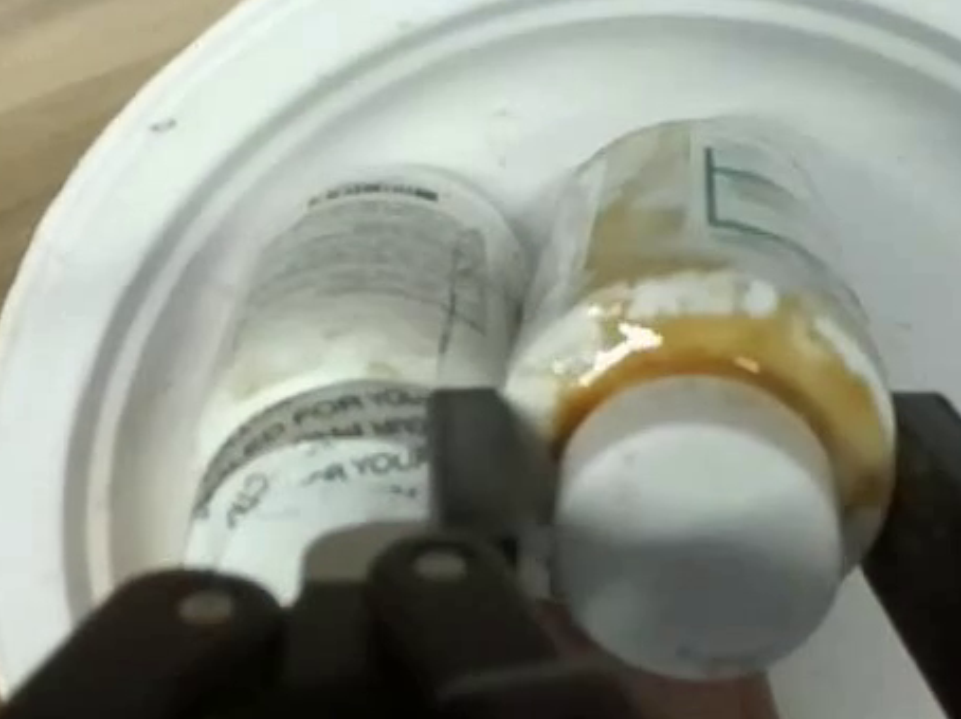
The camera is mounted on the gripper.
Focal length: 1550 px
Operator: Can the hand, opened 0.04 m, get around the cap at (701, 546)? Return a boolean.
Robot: True
